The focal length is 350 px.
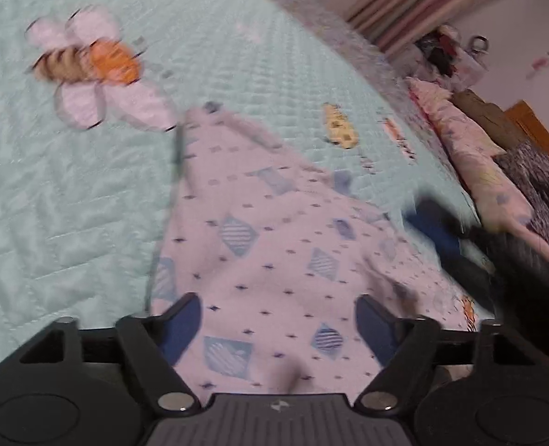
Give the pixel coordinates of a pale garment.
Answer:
(265, 233)

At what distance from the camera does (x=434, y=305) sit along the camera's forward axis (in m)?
0.386

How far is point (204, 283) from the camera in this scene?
179 millimetres

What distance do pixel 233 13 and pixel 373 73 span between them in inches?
27.72

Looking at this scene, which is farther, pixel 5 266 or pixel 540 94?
pixel 540 94

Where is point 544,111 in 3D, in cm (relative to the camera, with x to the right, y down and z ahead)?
(162.1, -66.9, 152.5)

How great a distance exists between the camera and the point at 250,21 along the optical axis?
0.468 metres

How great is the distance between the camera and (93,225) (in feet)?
0.497

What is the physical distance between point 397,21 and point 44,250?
2534 mm

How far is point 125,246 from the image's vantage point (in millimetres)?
160

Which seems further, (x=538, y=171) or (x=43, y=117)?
(x=538, y=171)

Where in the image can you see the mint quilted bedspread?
(20, 177)

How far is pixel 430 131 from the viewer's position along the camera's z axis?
3.983 feet

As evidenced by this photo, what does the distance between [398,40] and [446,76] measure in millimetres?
416

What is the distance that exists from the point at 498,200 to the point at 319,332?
101.3 cm

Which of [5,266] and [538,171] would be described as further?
[538,171]

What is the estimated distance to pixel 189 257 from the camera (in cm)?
18.1

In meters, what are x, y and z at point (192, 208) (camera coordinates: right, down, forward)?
(-0.048, -0.009, 0.201)

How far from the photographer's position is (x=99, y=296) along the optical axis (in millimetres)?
137
